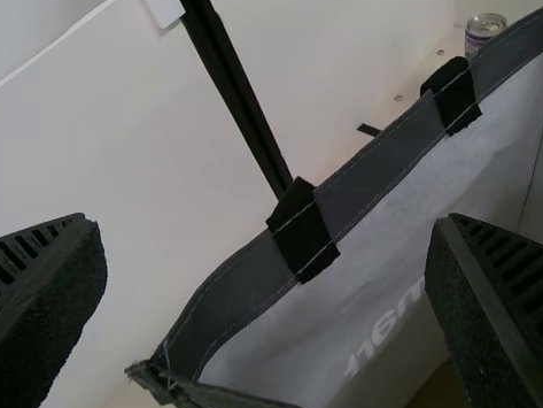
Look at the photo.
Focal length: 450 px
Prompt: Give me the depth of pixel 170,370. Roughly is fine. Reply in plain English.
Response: Pixel 170,370 lies at roughly 7 inches from the camera.

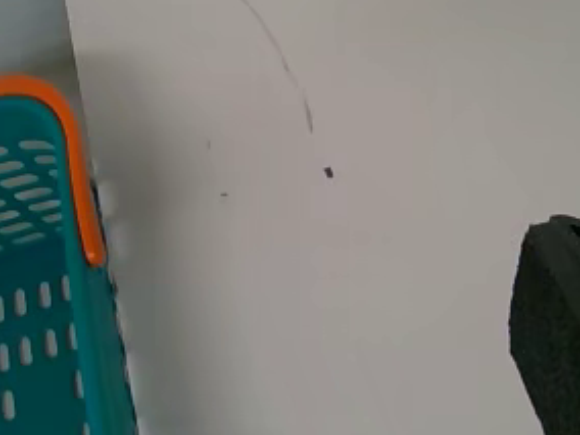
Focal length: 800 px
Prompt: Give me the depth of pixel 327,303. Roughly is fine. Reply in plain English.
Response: Pixel 327,303 lies at roughly 16 inches from the camera.

